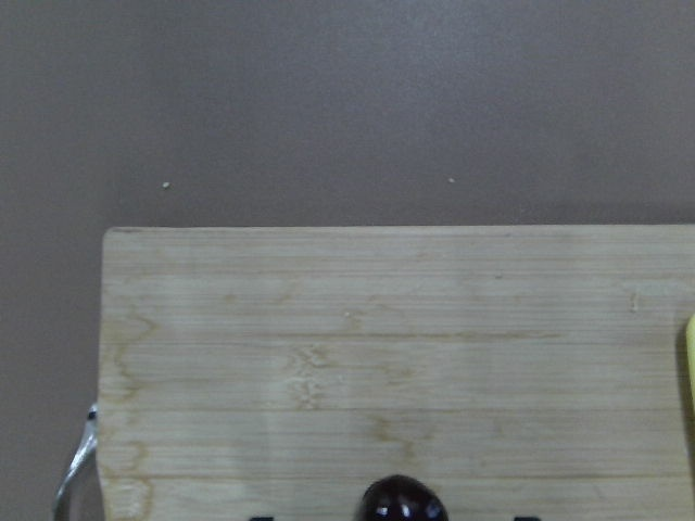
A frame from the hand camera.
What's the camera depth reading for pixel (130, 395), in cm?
Depth: 17.5 cm.
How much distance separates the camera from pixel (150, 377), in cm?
17.5 cm, roughly.
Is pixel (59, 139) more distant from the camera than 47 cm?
No
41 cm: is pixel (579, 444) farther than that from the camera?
No
